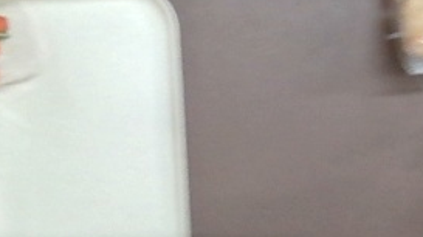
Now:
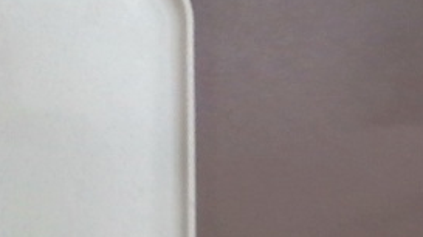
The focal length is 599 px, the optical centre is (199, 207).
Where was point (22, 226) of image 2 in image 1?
[71, 174]
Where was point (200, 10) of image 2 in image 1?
[185, 19]
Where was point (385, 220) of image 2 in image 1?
[325, 162]
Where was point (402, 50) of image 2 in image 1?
[333, 38]
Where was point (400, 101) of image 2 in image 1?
[333, 75]
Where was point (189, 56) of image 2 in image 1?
[178, 52]
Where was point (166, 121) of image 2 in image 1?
[164, 98]
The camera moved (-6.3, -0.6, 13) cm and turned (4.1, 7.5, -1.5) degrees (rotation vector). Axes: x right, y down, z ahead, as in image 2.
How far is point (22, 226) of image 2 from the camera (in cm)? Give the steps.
Match in image 1: (71, 174)
Lens distortion: small
Without the rotation = (71, 174) rotated by (-4.1, -7.5, 1.5) degrees = (-13, 212)
Shift in x = -13 - 22 = -35 px
Pixels from centre = -13 - 199 = -212 px
Depth = (focal length * move right - pixels from centre * move ahead) / shift = (599 * (-6.3) - (-212) * 13) / (-35) = (-3773.7 - (-2756)) / (-35) = -1017.7 / (-35) = 29.1 cm
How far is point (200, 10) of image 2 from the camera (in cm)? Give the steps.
Match in image 1: (185, 19)
Lens distortion: small
Without the rotation = (185, 19) rotated by (-4.1, -7.5, 1.5) degrees = (111, 62)
Shift in x = 111 - 200 = -89 px
Pixels from centre = 111 - 199 = -88 px
Depth = (focal length * move right - pixels from centre * move ahead) / shift = (599 * (-6.3) - (-88) * 13) / (-89) = (-3773.7 - (-1144)) / (-89) = -2629.7 / (-89) = 29.5 cm
